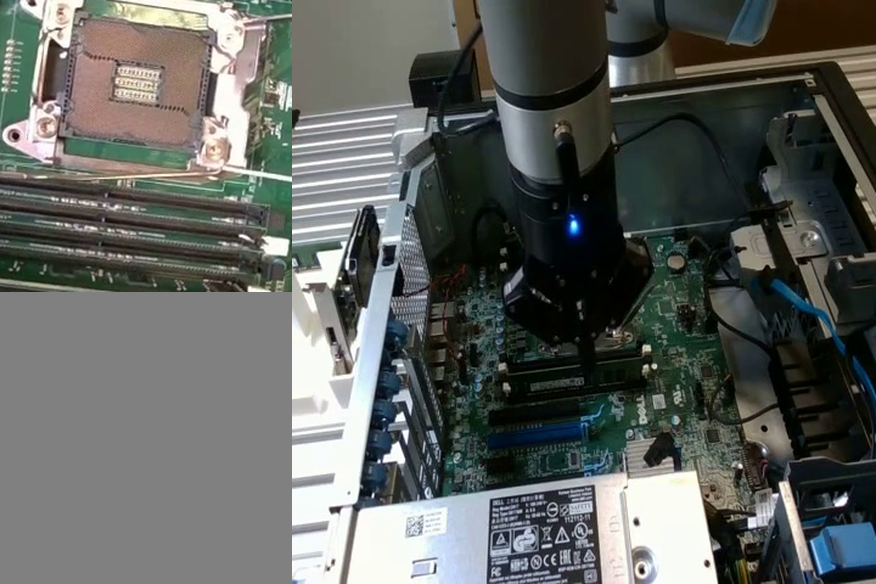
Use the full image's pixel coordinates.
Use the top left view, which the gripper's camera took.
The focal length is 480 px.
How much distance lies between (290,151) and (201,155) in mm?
41

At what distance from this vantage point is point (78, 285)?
0.573ft

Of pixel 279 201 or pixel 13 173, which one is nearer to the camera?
pixel 13 173

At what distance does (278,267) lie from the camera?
19.7 cm

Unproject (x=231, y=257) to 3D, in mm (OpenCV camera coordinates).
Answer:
(35, 47, 206)

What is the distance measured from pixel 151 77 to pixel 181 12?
3.0 centimetres

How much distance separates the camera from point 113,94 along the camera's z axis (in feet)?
0.660

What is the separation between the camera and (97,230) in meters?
0.201

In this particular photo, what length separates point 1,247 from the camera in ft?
0.627

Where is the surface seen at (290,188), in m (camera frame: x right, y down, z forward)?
(0.062, 0.018, 0.218)

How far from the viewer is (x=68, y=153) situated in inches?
7.81

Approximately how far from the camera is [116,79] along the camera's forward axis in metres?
0.201

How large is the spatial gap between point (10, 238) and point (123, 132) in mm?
65

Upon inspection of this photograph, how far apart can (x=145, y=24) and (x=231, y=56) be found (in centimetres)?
3.8

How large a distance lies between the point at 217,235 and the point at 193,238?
0.034 feet

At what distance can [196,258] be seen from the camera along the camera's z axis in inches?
8.11

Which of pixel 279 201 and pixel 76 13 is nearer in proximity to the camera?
pixel 76 13

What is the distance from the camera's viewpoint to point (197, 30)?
20.5cm

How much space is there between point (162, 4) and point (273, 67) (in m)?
0.055

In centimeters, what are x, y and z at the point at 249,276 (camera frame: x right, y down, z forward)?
(4.2, 5.4, 20.5)
